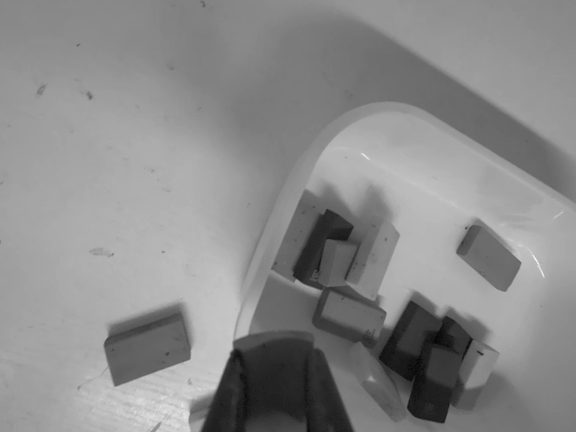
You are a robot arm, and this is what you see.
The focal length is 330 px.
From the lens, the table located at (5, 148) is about 18.2 cm away.
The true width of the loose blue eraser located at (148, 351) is 2.7 cm.
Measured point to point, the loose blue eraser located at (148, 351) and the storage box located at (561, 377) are 27.3 cm apart.
